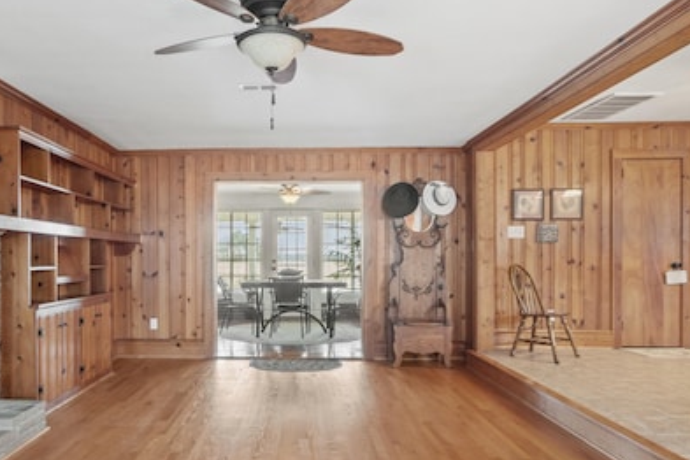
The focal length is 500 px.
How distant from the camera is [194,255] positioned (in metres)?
5.44

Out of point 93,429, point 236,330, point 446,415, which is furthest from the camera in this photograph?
point 236,330

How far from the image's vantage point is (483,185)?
5.45 m

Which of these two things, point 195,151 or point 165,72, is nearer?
point 165,72

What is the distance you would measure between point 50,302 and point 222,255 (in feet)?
19.5

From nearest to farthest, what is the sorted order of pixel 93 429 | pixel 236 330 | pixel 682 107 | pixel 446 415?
pixel 93 429 < pixel 446 415 < pixel 682 107 < pixel 236 330

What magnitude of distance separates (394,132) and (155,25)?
2.91m

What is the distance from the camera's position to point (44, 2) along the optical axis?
89.0 inches

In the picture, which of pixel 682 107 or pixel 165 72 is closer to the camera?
pixel 165 72

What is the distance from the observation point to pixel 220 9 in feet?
6.27

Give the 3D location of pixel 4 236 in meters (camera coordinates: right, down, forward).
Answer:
(-2.41, 0.04, 3.24)

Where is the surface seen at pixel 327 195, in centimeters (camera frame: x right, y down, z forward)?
(-39, -65, 980)

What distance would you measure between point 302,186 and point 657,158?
5.29m

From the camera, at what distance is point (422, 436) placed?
3.18m

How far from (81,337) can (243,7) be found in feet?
10.6

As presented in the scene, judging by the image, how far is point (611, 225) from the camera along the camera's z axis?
5.62 metres

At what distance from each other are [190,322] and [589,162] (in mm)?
4588

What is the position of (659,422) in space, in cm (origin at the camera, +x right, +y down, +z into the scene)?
(182, 114, 317)

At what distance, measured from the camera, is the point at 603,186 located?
563 centimetres

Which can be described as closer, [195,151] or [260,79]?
[260,79]

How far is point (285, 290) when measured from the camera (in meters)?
6.61

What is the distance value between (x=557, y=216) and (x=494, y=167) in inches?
33.2

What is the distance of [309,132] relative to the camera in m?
4.96
